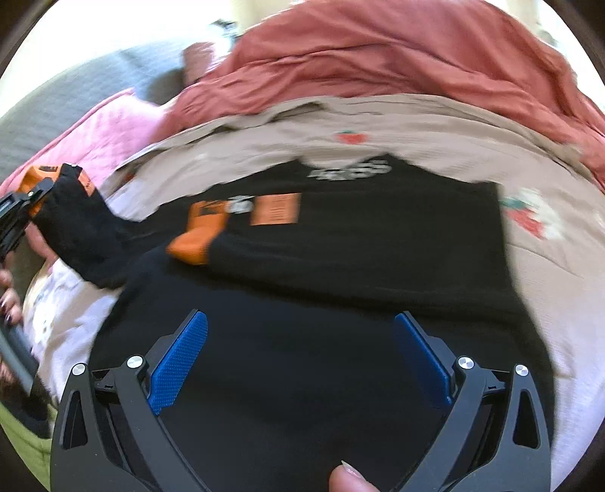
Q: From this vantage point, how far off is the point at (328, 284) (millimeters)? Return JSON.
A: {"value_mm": 181}
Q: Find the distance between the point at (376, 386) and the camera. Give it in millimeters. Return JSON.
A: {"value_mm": 124}
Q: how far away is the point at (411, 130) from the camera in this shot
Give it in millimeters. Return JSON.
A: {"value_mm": 334}
